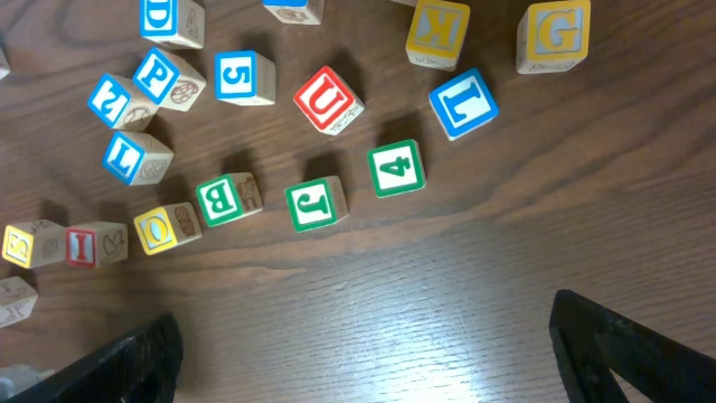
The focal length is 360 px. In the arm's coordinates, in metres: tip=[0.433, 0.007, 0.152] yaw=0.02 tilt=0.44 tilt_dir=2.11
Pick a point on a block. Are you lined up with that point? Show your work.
Block: at (463, 104)
Going straight down, the gripper lands at: (409, 239)
Offset right in the picture ≈ 0.033 m
Offset up in the picture ≈ 0.084 m
Picture right, in the arm's axes = (cos(yaw), sin(yaw)) = (cos(0.02), sin(0.02)) = (1.000, 0.020)
Picture up, in the arm's axes = (-sin(yaw), cos(yaw)) = (-0.020, 1.000)
Move = offset right × picture right + offset up × picture up = 0.033 × (1.000, 0.020) + 0.084 × (-0.020, 1.000) = (0.031, 0.085) m
Target = tip + move = (0.433, 0.007) + (0.031, 0.085) = (0.464, 0.092) m
Length of the move = √(0.031² + 0.085²) = 0.090 m
Lined up (within 0.02 m)? 0.090 ≥ 0.02, so no
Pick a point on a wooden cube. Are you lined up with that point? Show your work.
Wooden cube: at (34, 244)
Going straight down, the gripper lands at: (409, 239)
Offset right in the picture ≈ -0.300 m
Offset up in the picture ≈ -0.012 m
Picture right, in the arm's axes = (cos(yaw), sin(yaw)) = (cos(0.02), sin(0.02)) = (1.000, 0.020)
Picture up, in the arm's axes = (-sin(yaw), cos(yaw)) = (-0.020, 1.000)
Move = offset right × picture right + offset up × picture up = -0.300 × (1.000, 0.020) + (-0.012) × (-0.020, 1.000) = (-0.300, -0.018) m
Target = tip + move = (0.433, 0.007) + (-0.300, -0.018) = (0.133, -0.011) m
Length of the move = √((-0.300)² + (-0.018)²) = 0.301 m
Lined up (within 0.02 m)? 0.301 ≥ 0.02, so no
